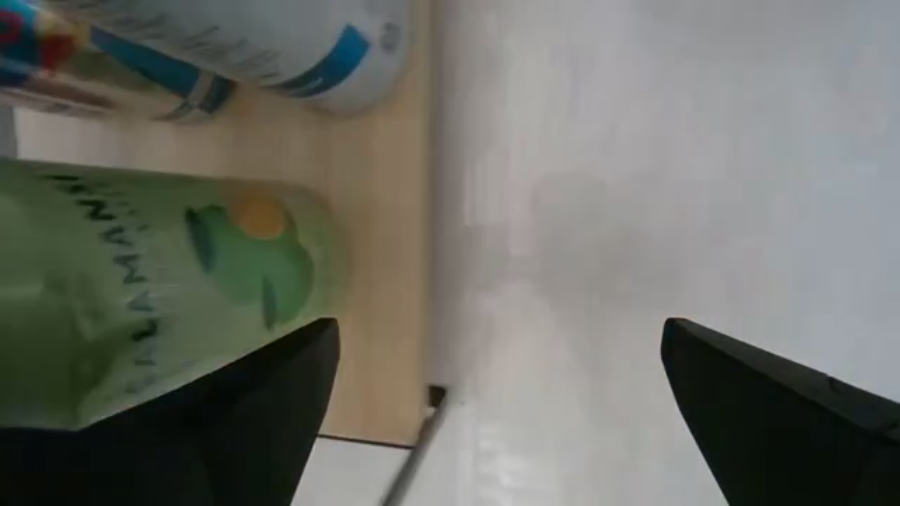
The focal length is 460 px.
> If image x increased to the left instead, would the x of the tall can at pixel column 166, row 269 minus the x of the white can at pixel column 319, row 49 be negative or positive?
Positive
> If this photo were mirrored side-to-side, on which side of centre would the tall can at pixel column 166, row 269 be: left or right?
Right
> If you read the image row by row starting at the top edge, which of the tall can at pixel column 166, row 269 or the white can at pixel column 319, row 49 comes up first?
The white can
